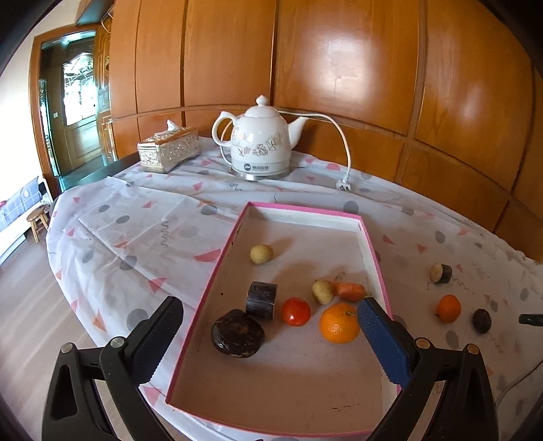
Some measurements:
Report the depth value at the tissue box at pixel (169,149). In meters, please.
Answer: about 0.495m
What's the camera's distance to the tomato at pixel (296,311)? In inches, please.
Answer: about 7.4in
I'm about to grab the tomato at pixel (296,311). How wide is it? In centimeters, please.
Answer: about 2.9cm
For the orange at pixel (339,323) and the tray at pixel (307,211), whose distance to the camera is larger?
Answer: the tray
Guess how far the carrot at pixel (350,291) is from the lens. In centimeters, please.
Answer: about 21.5cm
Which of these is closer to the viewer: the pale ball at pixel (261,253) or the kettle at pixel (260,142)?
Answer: the pale ball
